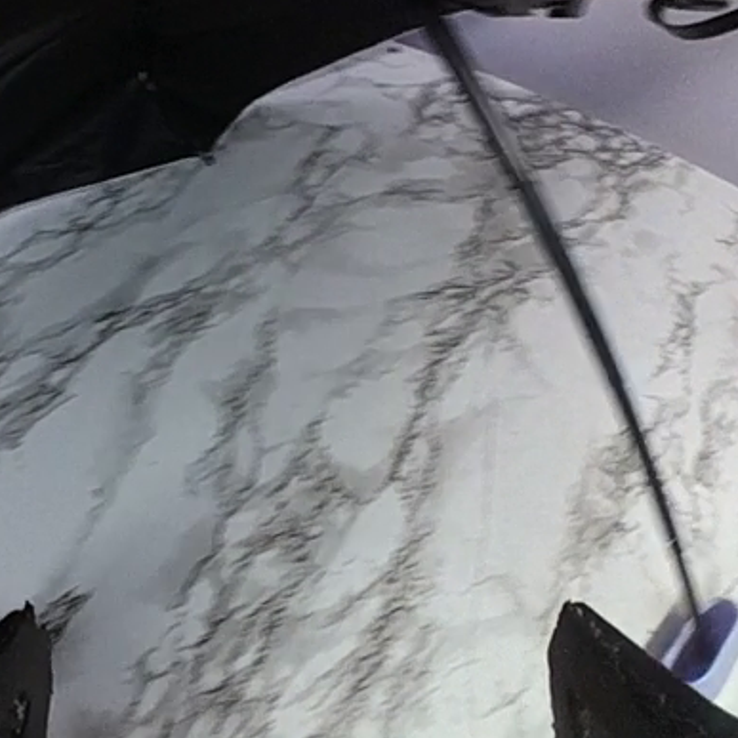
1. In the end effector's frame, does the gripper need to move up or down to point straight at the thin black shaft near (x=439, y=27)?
up
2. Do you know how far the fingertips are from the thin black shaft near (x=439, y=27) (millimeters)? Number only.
178
